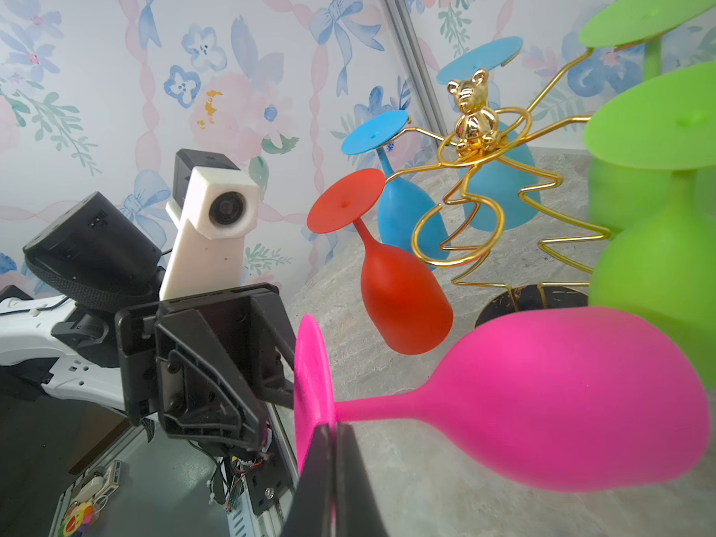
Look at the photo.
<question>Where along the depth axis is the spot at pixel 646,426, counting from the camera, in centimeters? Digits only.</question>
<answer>12.6</answer>
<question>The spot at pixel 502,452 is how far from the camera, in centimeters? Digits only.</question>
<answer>12.8</answer>
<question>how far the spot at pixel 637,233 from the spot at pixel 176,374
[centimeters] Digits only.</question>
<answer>27.6</answer>
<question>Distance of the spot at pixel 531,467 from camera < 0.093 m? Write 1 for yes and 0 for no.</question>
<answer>0</answer>
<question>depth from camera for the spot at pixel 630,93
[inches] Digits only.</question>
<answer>6.8</answer>
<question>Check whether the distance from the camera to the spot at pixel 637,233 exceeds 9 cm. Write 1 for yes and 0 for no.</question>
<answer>1</answer>
